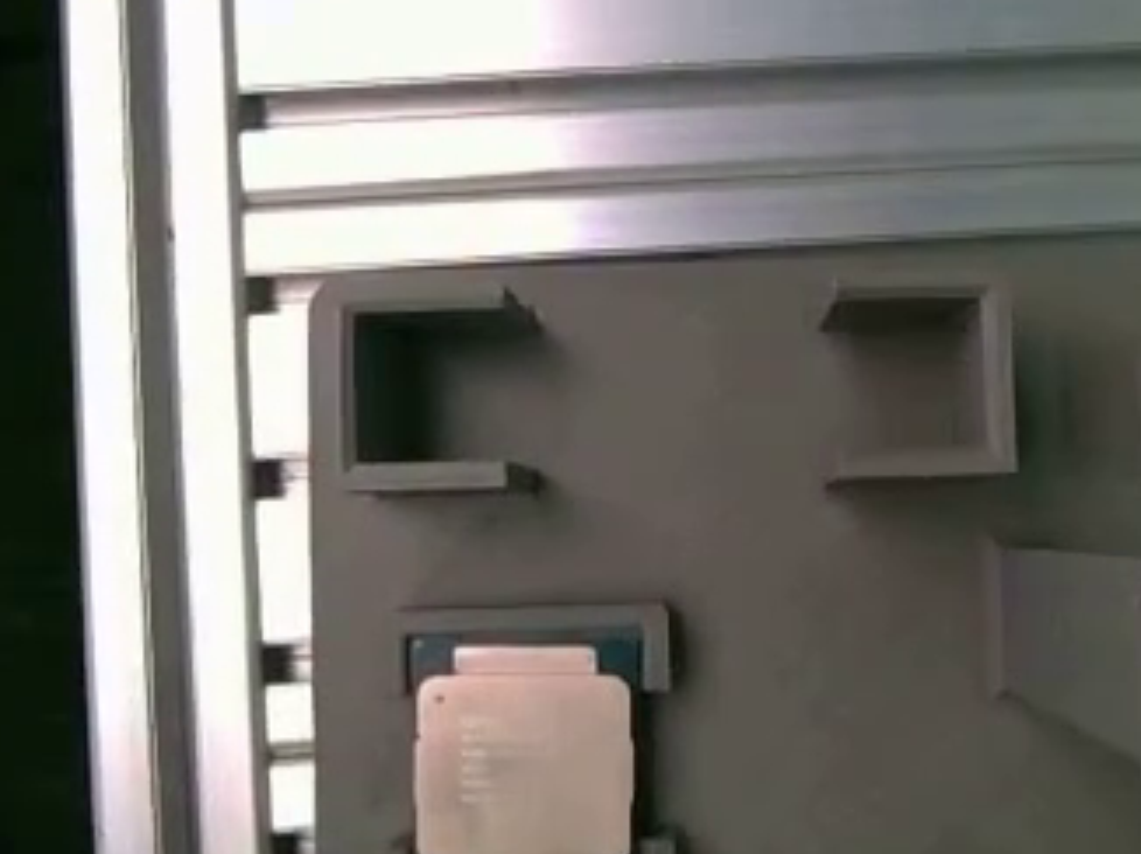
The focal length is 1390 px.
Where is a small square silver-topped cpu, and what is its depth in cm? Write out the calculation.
Location: (519, 743)
Edge pixels: (414, 771), (631, 771)
Apparent span = 631 − 414 = 217 px
Physical span ≈ 4.3 cm
Depth = focal length × physical span / apparent span = 1390 × 4.3 / 217 = 27.5 cm
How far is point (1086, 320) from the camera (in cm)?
29.7
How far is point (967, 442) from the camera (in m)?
0.273
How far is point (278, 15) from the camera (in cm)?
30.1
